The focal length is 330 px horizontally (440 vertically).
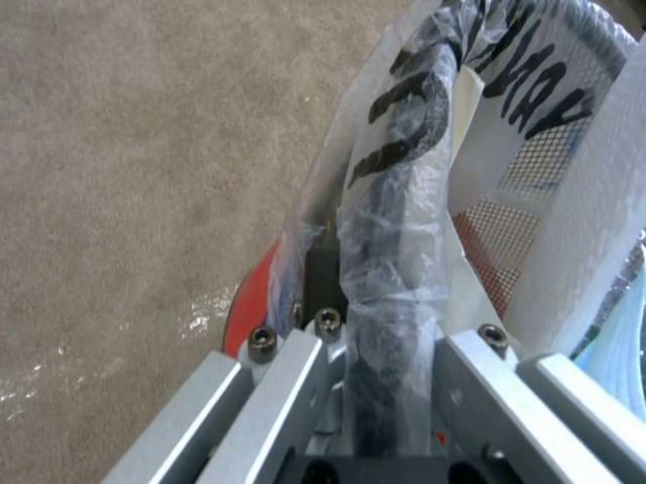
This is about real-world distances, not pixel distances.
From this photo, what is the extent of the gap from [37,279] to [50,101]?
21.1cm

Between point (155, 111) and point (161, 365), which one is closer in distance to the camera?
point (161, 365)

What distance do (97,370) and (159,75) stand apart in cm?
35.9

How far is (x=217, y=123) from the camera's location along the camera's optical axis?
1.766ft

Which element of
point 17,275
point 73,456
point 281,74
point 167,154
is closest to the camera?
point 73,456

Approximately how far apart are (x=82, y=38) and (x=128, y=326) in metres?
0.377

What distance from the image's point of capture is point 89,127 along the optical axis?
0.471 m

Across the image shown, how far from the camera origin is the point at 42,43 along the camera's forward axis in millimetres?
499

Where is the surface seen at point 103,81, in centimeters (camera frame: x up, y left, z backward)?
(18.4, 33.6, -50.7)

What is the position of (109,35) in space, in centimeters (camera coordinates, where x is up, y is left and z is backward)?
(25.4, 35.0, -54.3)

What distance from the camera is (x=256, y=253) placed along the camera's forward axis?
0.473 metres

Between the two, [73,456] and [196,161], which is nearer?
[73,456]

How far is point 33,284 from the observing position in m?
0.378

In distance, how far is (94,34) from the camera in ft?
1.753

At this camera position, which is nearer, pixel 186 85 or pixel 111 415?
pixel 111 415

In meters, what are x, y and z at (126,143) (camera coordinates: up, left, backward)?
(0.105, 0.283, -0.479)

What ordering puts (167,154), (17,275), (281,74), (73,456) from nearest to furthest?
1. (73,456)
2. (17,275)
3. (167,154)
4. (281,74)

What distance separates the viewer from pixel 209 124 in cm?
53.4

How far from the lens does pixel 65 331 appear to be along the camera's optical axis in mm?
371

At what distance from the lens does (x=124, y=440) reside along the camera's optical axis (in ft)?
1.150

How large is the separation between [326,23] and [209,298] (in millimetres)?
534

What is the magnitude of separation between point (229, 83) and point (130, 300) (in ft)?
1.063

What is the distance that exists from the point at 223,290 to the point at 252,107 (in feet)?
0.849
